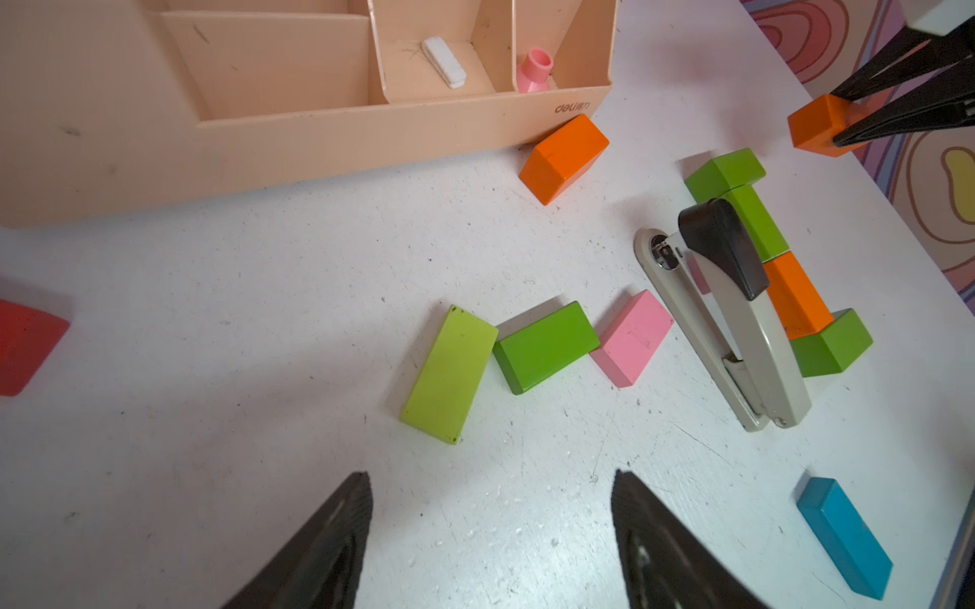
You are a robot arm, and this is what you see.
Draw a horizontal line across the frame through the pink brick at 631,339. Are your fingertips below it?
Yes.

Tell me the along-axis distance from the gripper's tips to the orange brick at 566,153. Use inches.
Approximately 7.2in.

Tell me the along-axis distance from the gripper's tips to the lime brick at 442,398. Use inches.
Approximately 2.5in.

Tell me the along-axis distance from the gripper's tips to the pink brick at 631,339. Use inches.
Approximately 4.6in.

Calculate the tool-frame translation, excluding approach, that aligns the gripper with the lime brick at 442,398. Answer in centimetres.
Left 2.3cm, down 2.6cm.

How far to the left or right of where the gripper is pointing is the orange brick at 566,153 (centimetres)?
Right 5.2cm.

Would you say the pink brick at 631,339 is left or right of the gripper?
Right.

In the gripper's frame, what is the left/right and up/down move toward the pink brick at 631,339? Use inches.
Right 3.5in, down 1.1in.

